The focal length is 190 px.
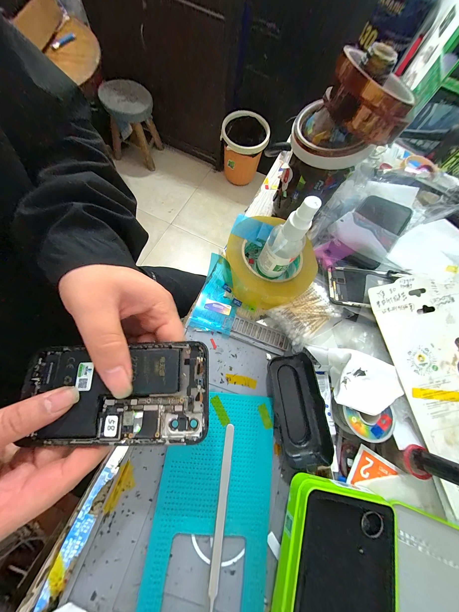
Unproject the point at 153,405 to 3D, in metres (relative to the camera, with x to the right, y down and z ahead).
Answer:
(-0.055, 0.072, 0.141)

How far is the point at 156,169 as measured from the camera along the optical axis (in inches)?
51.39

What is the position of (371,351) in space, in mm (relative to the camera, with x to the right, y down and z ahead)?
(168, 54, 231)

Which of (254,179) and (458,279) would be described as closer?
(458,279)

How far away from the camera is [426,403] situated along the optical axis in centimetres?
20.6

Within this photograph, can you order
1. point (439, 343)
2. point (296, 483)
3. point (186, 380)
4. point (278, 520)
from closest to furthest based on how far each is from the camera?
point (186, 380) < point (296, 483) < point (278, 520) < point (439, 343)

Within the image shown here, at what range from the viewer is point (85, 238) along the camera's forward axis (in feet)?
0.51

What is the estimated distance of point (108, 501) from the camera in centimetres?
18.5

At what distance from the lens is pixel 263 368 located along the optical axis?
0.24 metres

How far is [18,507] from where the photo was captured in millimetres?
115

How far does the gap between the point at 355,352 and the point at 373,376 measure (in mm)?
30

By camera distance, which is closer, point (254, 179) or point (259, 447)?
point (259, 447)

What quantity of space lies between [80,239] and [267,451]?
270mm

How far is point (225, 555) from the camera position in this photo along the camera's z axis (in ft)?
0.60

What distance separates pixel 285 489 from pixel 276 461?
27 millimetres

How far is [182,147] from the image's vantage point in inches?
52.96

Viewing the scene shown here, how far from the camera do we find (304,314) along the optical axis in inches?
9.74

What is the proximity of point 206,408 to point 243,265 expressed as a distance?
165 millimetres

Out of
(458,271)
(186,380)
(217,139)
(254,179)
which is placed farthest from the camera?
(254,179)

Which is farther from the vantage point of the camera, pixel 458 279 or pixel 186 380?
pixel 458 279

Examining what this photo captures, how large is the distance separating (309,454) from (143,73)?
5.849 ft

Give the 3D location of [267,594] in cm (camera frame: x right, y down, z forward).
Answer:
(3.5, 26.3, 17.8)

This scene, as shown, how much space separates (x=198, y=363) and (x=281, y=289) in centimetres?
14.1
